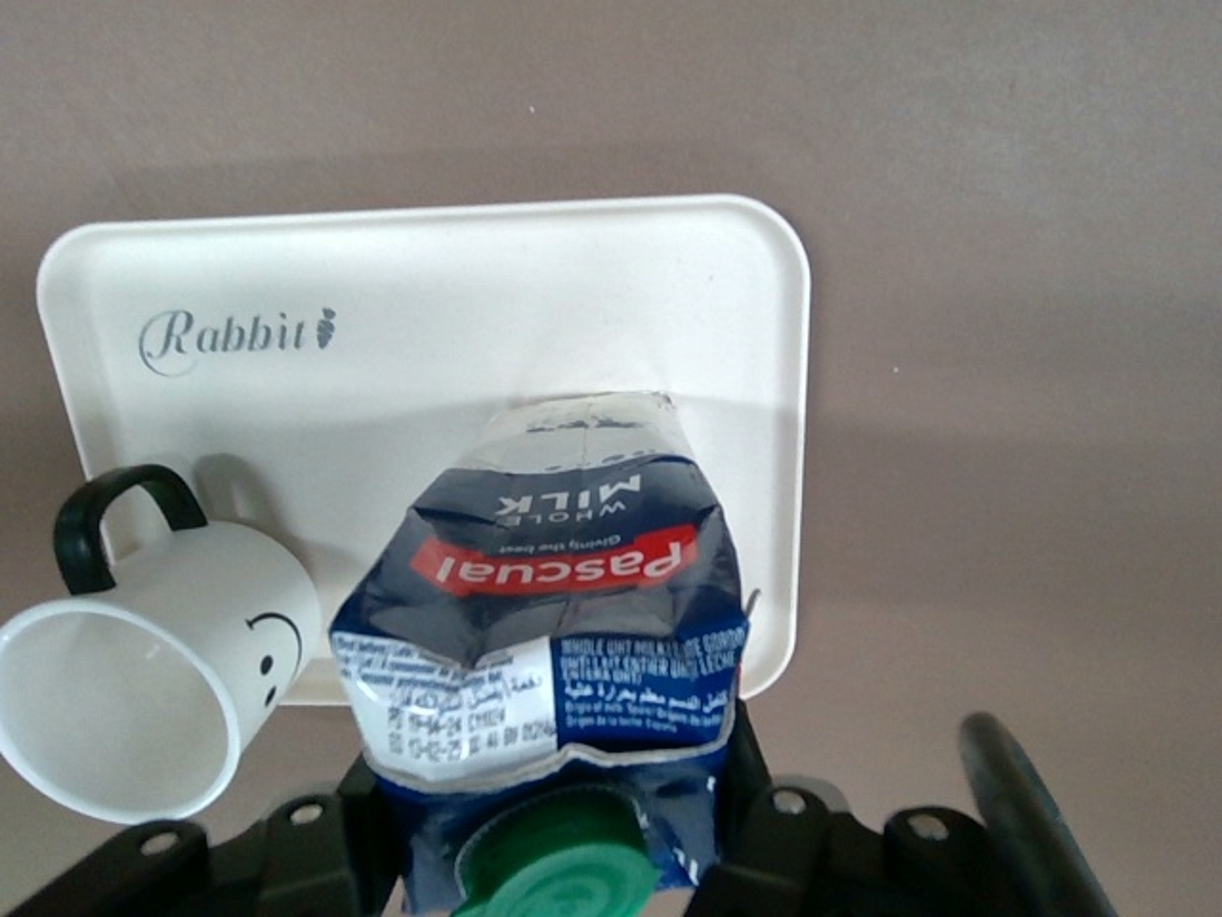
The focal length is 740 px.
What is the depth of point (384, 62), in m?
0.273
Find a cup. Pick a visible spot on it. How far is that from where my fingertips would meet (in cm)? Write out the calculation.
Where the fingertips would meet: at (566, 730), depth ≈ 16.4 cm
Cup: at (142, 679), depth ≈ 30.8 cm
Forward = object depth - fingertip depth = 30.8 - 16.4 = 14.4 cm
Right of the fingertips ≈ -18.8 cm
Down from the fingertips ≈ 3.2 cm
Straight-line distance = √(forward² + right² + down²) = √(14.4² + (-18.8)² + 3.2²) = 23.9 cm
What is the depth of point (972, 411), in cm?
30.4
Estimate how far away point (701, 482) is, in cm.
18.1
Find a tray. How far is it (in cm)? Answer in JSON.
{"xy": [308, 363], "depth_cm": 30.6}
